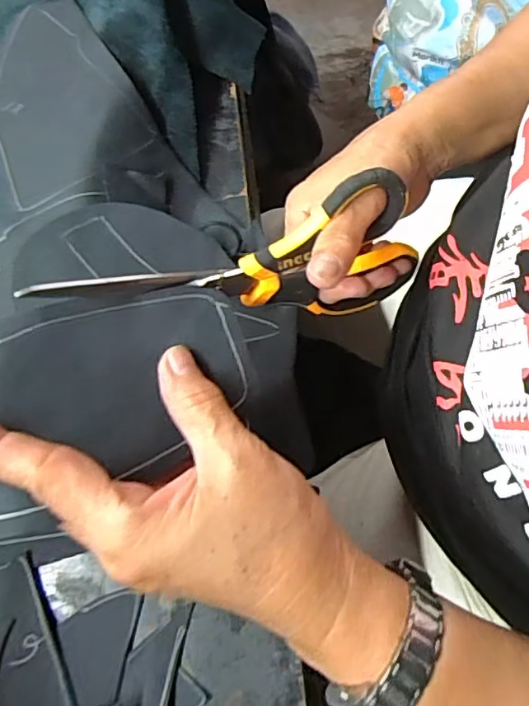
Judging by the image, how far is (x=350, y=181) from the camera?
0.26 meters

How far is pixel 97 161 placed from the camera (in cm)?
35.4

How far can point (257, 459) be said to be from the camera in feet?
0.80

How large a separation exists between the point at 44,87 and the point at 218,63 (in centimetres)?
12.2

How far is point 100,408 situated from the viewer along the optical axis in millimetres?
268

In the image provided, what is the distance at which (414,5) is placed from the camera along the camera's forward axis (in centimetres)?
49.6

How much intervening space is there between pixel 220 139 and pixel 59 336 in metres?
0.20

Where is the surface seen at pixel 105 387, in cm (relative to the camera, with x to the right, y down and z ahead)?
(-6.6, 0.9, 27.0)

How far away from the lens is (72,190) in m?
0.35

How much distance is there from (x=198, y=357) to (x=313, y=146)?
0.90 meters

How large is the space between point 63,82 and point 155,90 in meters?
0.06

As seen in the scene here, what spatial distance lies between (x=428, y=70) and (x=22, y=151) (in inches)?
15.61

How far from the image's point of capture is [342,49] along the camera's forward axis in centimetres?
127.3

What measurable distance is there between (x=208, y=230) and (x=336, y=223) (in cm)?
11.1

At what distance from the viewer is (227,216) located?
1.213 ft

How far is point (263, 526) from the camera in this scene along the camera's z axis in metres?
0.23

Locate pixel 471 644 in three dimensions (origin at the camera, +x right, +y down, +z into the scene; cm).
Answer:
(8.8, 11.4, 25.2)

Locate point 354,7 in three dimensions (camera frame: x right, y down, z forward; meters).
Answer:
(0.234, -0.931, 1.306)
